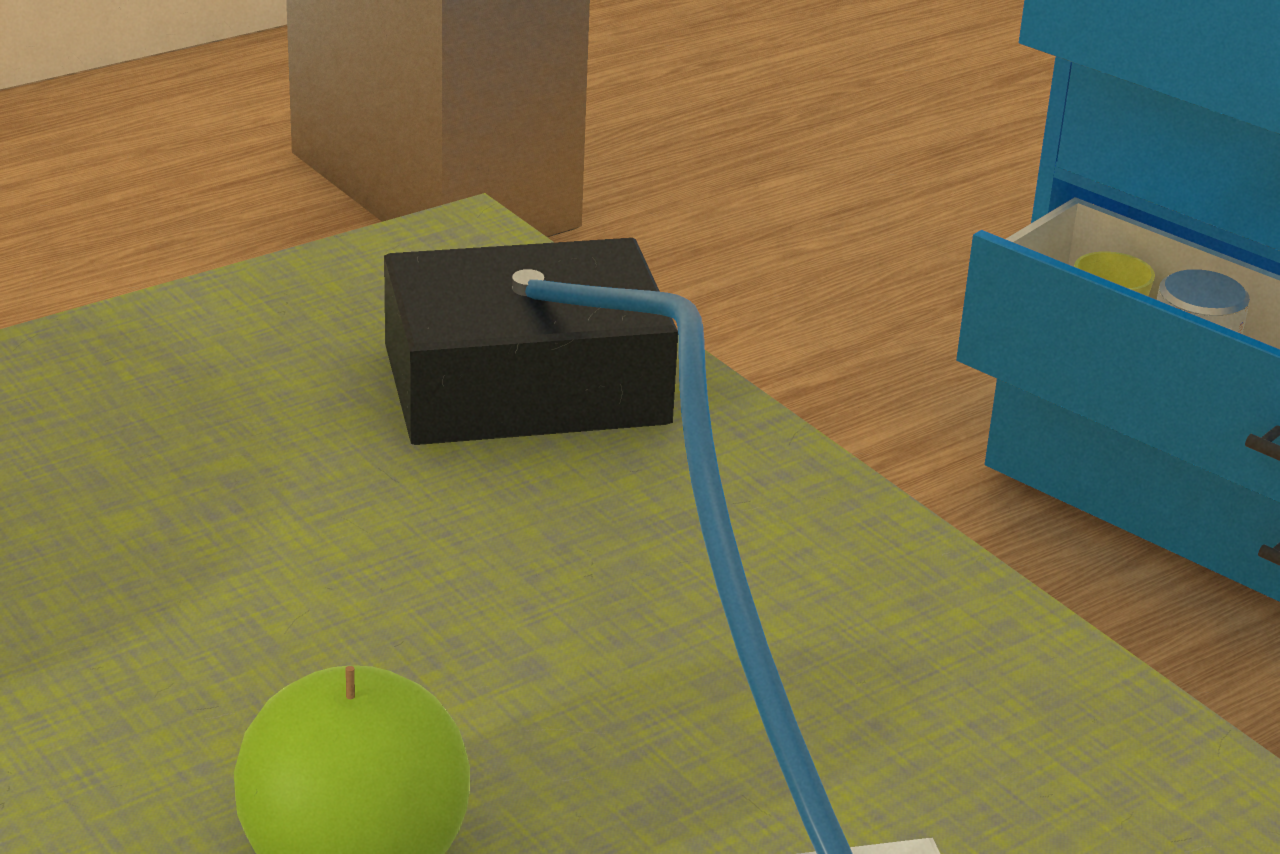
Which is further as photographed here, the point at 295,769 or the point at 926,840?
the point at 295,769

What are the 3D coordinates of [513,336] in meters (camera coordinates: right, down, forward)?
(-0.047, -0.034, 0.904)

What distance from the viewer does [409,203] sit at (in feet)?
8.34

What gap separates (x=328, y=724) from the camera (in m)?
0.68

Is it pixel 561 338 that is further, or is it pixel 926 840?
pixel 561 338

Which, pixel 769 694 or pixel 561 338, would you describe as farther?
pixel 561 338

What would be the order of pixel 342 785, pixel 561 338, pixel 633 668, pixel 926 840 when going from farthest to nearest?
pixel 561 338
pixel 633 668
pixel 342 785
pixel 926 840

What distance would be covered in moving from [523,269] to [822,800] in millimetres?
424

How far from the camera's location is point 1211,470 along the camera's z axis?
6.448 ft

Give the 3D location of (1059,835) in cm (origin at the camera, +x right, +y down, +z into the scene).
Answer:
(13.0, 12.7, 75.0)

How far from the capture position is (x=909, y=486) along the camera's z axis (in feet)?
7.29

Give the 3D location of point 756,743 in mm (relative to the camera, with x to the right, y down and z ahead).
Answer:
(38, 102, 780)

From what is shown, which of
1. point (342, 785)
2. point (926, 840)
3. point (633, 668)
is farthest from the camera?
point (633, 668)

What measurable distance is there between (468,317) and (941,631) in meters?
0.22

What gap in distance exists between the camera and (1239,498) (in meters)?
2.05

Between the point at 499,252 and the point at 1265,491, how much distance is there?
113.3 cm

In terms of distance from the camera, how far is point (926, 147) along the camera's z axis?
2.83 metres

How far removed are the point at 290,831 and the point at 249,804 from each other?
17mm

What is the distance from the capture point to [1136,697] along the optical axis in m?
0.81

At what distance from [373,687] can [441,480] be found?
212mm

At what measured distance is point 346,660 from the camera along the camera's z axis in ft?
2.65

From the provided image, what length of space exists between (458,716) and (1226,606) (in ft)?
4.66

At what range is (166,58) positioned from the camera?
294.8cm
